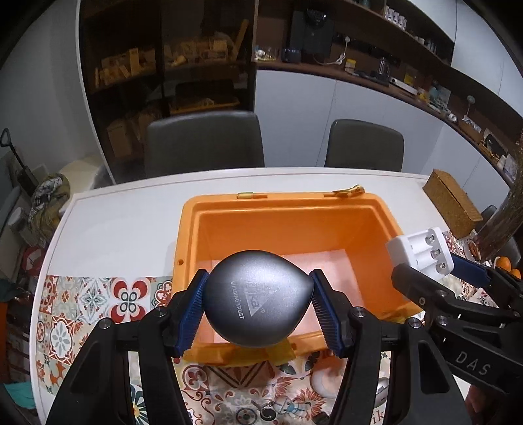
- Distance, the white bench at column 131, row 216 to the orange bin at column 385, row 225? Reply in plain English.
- 51.9cm or so.
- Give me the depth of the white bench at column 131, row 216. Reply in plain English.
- Roughly 41.1cm.
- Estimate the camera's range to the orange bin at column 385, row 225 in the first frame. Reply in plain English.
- That's 26.0cm.
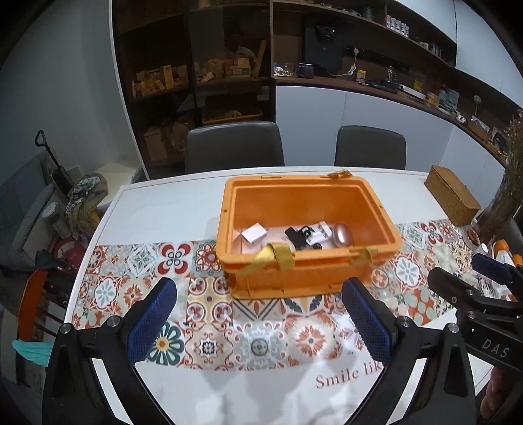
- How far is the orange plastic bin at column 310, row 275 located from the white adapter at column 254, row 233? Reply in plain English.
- I get 16.6cm.
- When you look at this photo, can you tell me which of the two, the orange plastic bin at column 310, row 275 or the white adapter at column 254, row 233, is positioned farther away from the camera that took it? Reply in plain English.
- Farther: the white adapter
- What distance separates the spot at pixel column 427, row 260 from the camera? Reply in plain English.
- The camera is 39.8cm from the spot at pixel column 427, row 260.
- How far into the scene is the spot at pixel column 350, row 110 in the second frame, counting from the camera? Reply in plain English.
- About 93.1cm.
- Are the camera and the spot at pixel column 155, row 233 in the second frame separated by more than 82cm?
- no
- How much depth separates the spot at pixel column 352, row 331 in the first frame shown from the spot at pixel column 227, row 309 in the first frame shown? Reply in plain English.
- Just about 2.4cm.
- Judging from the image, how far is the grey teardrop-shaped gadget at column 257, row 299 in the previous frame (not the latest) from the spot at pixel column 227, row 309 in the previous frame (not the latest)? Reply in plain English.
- I'd say 1.5cm.
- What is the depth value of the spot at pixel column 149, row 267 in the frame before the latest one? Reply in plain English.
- Estimated at 33.5cm.
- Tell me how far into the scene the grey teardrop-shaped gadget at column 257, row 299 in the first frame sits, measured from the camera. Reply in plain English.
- It's roughly 9.2cm from the lens.
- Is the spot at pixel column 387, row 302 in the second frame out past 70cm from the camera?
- no
